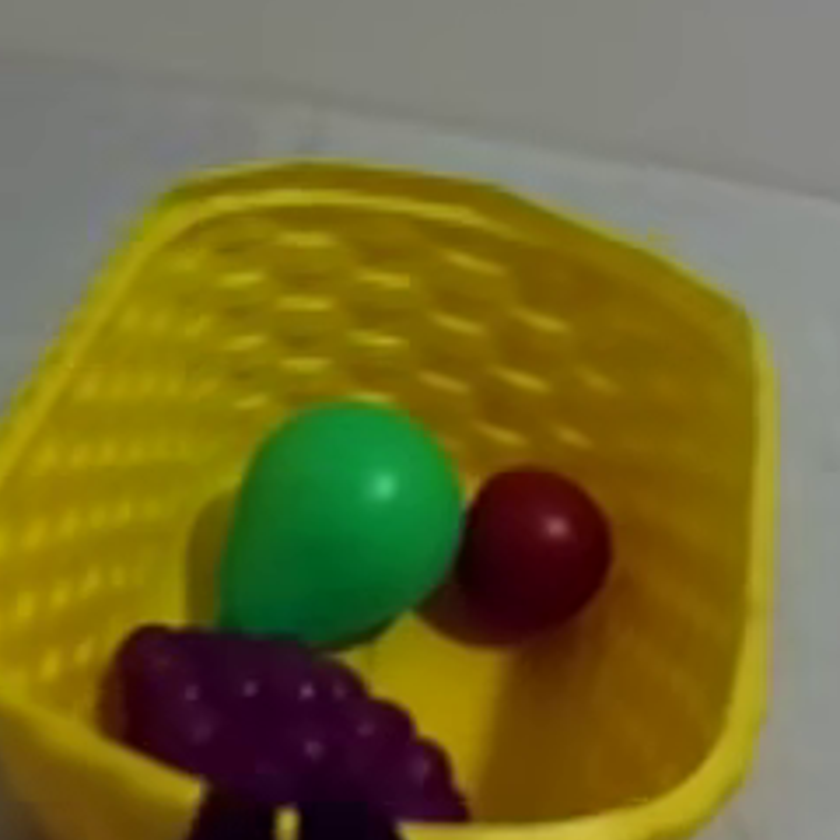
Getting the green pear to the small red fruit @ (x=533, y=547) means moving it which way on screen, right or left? Right.
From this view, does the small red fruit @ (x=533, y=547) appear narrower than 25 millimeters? No.
